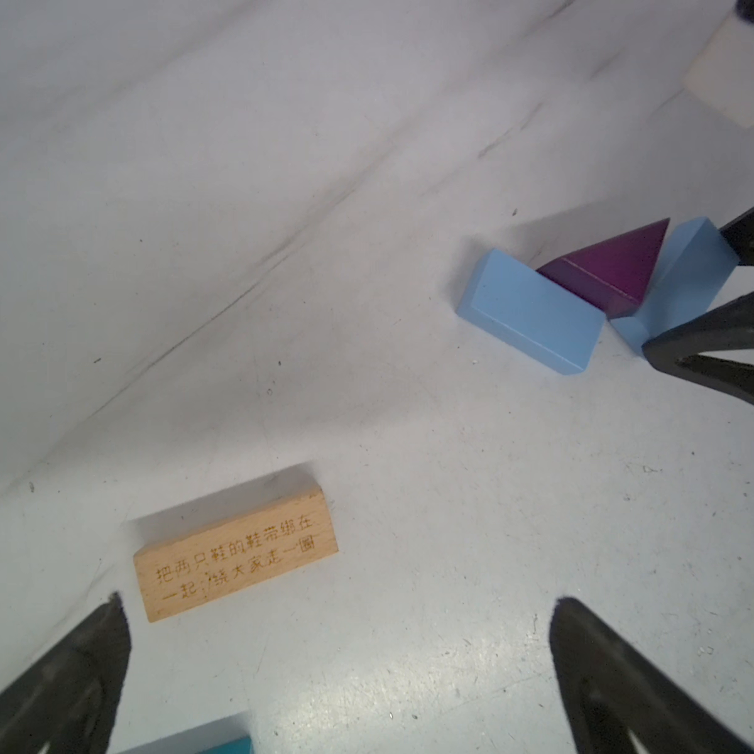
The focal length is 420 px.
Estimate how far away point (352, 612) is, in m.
0.179
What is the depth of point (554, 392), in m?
0.198
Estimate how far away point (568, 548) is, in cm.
19.4
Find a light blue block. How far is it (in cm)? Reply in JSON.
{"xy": [516, 305], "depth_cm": 18.2}
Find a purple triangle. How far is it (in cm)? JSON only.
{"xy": [604, 271], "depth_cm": 17.4}
